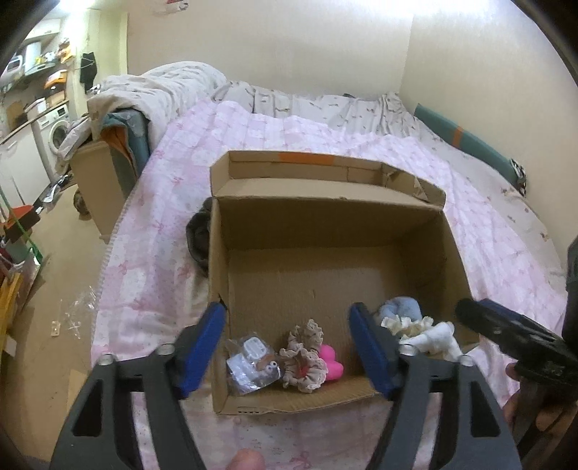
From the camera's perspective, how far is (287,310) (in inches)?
10.36

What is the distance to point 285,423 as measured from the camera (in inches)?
6.94

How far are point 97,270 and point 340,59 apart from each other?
6.699 ft

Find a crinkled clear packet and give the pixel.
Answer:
[251,363]

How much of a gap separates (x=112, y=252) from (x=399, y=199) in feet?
1.461

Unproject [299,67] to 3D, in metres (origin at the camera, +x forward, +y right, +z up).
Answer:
(1.214, 0.093, 1.273)

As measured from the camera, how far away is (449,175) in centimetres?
64.4

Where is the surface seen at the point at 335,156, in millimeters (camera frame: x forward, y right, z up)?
(376, 90, 164)

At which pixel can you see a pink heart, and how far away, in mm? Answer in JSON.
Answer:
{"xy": [332, 365], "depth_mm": 204}

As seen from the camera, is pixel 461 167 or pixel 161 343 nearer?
pixel 161 343

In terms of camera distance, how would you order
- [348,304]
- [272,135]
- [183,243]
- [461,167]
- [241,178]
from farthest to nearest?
[461,167] → [272,135] → [241,178] → [183,243] → [348,304]

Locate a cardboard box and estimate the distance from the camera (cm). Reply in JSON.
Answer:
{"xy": [324, 221], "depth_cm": 25.0}

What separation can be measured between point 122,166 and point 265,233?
38.5cm

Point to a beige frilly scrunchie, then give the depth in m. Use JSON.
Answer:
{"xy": [301, 356], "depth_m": 0.202}

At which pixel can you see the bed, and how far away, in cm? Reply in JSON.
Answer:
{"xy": [152, 224], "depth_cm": 30.8}

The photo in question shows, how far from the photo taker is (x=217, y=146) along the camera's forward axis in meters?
0.510

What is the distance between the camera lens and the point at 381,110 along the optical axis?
3.795ft

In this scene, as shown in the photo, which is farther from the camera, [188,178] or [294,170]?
[188,178]

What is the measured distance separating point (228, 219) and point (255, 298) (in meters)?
0.102

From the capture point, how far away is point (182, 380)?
0.216 ft

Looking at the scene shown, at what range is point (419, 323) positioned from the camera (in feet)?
0.637

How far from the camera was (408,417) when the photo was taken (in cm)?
4.4

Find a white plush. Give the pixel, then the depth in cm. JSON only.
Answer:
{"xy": [433, 338], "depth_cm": 16.6}
